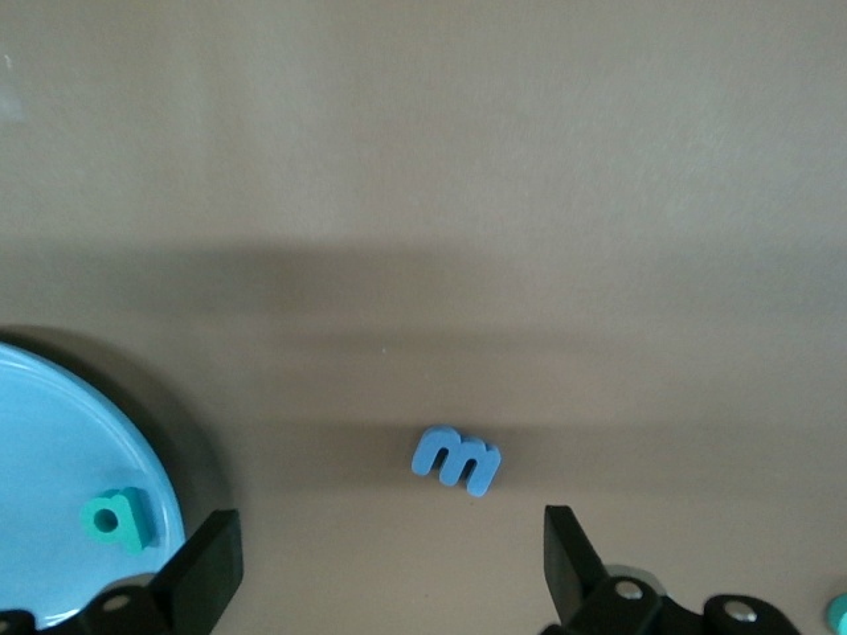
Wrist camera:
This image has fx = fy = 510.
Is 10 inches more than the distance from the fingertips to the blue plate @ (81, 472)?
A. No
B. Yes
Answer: B
